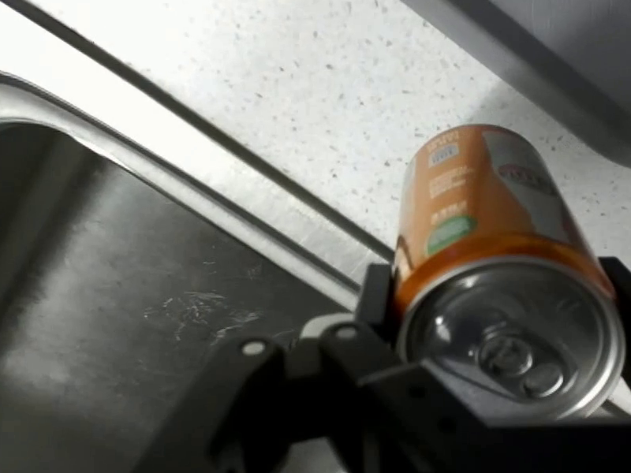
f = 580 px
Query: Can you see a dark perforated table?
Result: No.
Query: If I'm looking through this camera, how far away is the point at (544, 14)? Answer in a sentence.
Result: The range from the camera to the point at (544, 14) is 23.3 cm.
